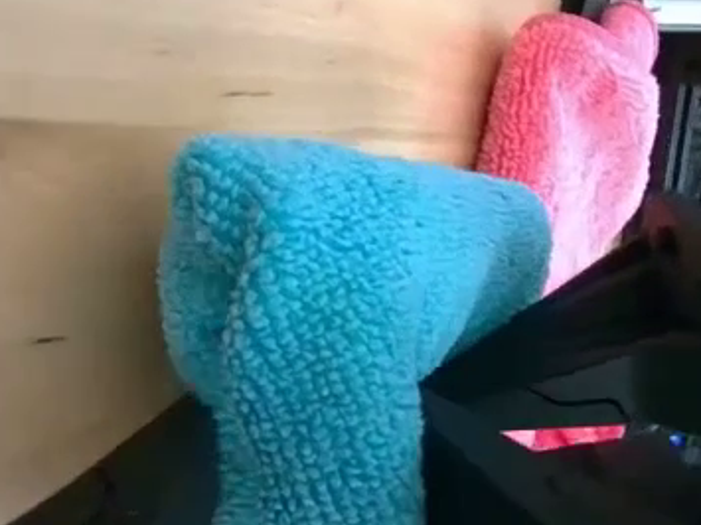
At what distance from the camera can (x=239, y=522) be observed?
86 millimetres

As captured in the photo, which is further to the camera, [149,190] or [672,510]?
[672,510]

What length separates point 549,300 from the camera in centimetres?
15.3

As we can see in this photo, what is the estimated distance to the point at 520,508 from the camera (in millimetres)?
73

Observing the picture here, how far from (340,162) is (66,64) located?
0.039 metres

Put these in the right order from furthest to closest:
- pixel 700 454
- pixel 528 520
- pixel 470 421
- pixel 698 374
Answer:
pixel 700 454 > pixel 698 374 > pixel 470 421 > pixel 528 520

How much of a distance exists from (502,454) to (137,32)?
7.1cm

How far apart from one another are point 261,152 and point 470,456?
1.90 inches

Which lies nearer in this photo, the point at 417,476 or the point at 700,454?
the point at 417,476

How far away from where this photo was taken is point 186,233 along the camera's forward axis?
0.086 metres

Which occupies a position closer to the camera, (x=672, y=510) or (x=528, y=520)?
(x=528, y=520)

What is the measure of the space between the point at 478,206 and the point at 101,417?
7.2cm

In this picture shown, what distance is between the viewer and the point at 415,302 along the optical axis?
0.096 metres

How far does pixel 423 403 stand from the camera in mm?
100

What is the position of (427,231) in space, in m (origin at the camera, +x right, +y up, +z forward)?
(0.011, 0.005, 0.101)

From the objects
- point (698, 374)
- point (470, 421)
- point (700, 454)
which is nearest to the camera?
point (470, 421)

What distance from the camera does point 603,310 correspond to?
0.148 m

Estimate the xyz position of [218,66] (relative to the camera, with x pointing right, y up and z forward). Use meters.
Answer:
(-0.020, 0.030, 0.096)

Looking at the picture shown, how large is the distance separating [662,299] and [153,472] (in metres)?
0.119

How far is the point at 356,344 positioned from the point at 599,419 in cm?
7.7

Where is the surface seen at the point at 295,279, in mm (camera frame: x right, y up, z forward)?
(-7, -2, 83)

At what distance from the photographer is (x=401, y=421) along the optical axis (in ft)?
0.282

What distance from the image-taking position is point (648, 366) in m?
0.135
